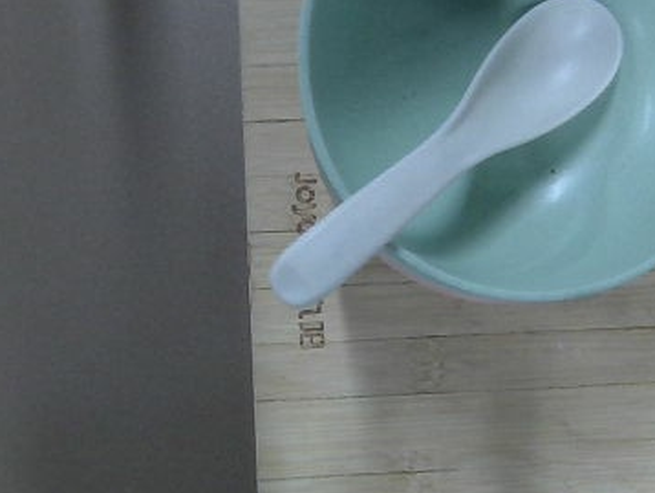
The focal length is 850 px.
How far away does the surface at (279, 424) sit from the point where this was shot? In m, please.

0.335

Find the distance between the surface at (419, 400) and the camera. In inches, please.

13.1

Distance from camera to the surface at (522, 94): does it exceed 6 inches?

Yes

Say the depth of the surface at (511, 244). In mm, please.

277

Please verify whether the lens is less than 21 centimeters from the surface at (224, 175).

No

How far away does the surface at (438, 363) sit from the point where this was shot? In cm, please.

33.3

